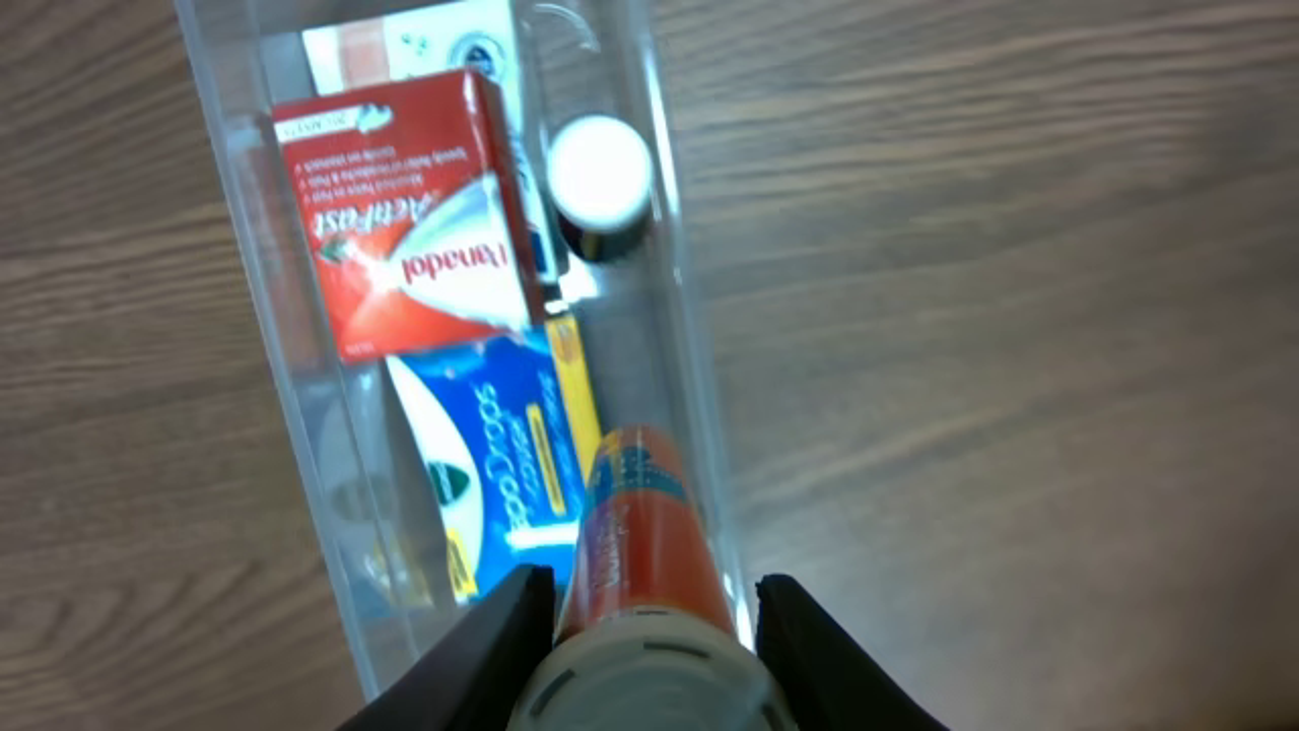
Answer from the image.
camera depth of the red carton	21.4 centimeters
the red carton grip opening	7.2 centimeters
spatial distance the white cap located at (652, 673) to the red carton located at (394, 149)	19.9 centimeters
